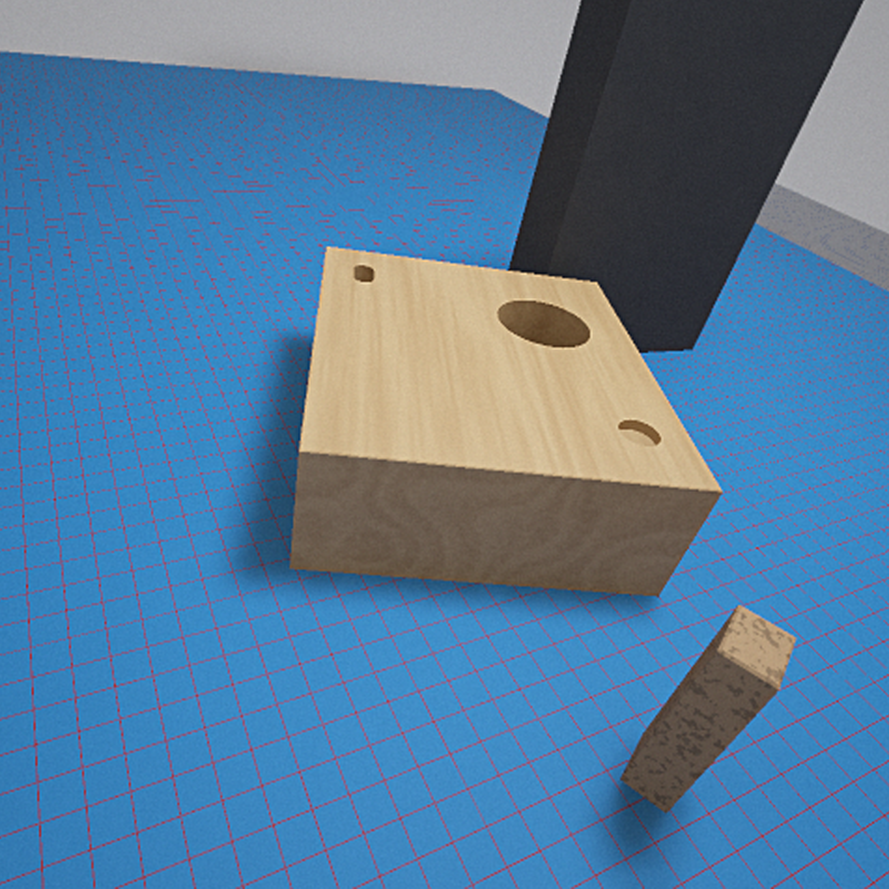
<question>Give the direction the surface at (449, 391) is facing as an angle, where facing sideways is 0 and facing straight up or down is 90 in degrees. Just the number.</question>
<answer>90</answer>
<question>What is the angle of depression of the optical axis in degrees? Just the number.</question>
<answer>37</answer>
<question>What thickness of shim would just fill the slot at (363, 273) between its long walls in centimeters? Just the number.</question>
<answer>1.0</answer>
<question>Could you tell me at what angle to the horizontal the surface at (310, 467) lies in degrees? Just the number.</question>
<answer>90</answer>
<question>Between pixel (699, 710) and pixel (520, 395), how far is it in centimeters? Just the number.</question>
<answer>13.1</answer>
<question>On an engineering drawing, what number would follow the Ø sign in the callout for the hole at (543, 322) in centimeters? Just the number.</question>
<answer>4.6</answer>
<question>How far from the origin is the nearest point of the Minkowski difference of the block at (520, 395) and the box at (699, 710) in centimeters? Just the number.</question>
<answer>6.0</answer>
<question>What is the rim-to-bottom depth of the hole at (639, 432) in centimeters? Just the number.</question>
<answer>0.5</answer>
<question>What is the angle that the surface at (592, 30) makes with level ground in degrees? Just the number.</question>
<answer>90</answer>
